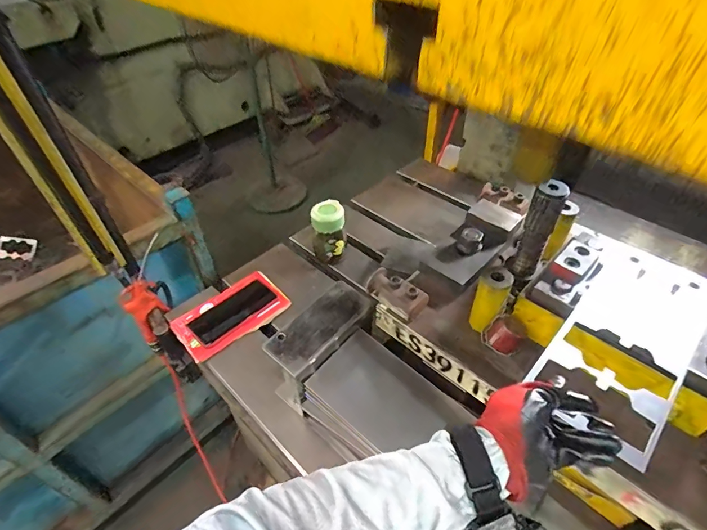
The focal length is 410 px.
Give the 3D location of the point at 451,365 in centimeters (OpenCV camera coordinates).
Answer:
(13.5, 13.9, 56.0)

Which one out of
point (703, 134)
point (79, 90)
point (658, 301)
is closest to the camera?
point (703, 134)

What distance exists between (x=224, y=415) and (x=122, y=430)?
36.6cm

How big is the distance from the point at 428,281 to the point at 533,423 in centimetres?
32.4

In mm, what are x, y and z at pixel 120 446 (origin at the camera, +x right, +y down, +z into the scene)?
(-773, 601, 1346)

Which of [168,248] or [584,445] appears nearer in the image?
[584,445]

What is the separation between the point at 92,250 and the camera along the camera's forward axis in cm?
69.8

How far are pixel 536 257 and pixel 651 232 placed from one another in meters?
0.968

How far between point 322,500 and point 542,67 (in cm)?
30.9

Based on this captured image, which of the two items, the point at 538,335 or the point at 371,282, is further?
the point at 371,282

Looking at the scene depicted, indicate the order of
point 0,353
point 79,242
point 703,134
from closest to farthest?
point 703,134
point 79,242
point 0,353

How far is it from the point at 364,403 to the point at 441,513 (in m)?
0.300

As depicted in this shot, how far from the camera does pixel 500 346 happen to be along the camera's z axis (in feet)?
1.766

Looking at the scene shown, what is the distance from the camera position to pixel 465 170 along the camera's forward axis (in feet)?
3.605

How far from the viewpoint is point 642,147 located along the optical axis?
157mm

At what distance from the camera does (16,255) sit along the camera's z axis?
5.370ft

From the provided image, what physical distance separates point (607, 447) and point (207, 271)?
3.404ft

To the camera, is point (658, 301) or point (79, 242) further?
point (79, 242)

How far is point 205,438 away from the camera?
157.2 cm

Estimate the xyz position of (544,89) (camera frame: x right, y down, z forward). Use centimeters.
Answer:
(8.1, -7.4, 17.2)

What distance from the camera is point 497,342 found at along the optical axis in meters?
0.537

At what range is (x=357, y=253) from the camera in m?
0.870

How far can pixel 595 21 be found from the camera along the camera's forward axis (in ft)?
0.482
